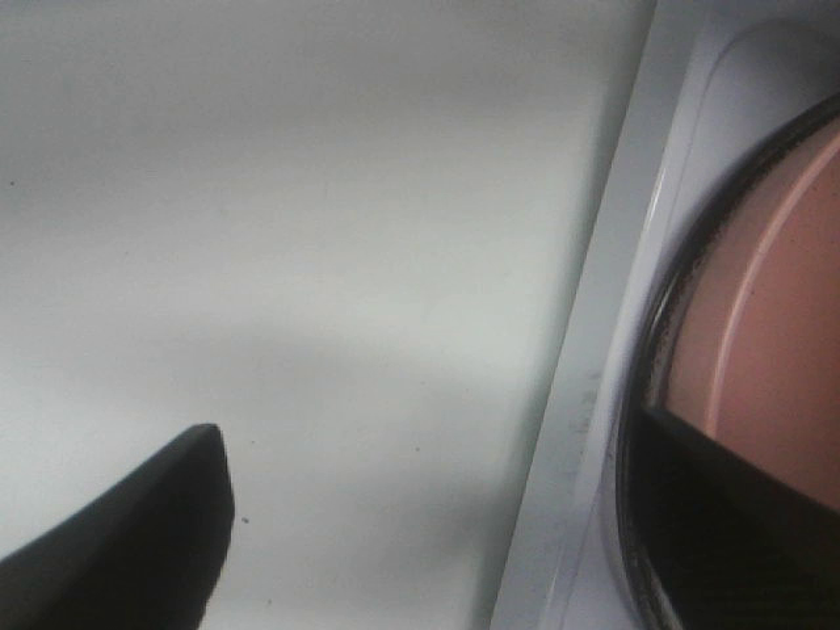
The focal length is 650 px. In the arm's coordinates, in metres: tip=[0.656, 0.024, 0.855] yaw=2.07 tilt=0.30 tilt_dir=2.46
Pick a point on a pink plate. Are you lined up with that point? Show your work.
Pink plate: at (775, 302)
Spot straight below the gripper: (324, 301)
Offset right in the picture ≈ 0.131 m
Offset up in the picture ≈ 0.007 m
Picture right, in the arm's axes = (cos(yaw), sin(yaw)) = (cos(2.07), sin(2.07)) = (-0.479, 0.878)
Picture up, in the arm's axes = (-sin(yaw), cos(yaw)) = (-0.878, -0.479)
Move = offset right × picture right + offset up × picture up = 0.131 × (-0.479, 0.878) + 0.007 × (-0.878, -0.479) = (-0.069, 0.112) m
Target = tip + move = (0.656, 0.024) + (-0.069, 0.112) = (0.587, 0.136) m
Distance to move = √((-0.069)² + 0.112²) = 0.132 m
Lined up (within 0.02 m)? 0.132 ≥ 0.02, so no
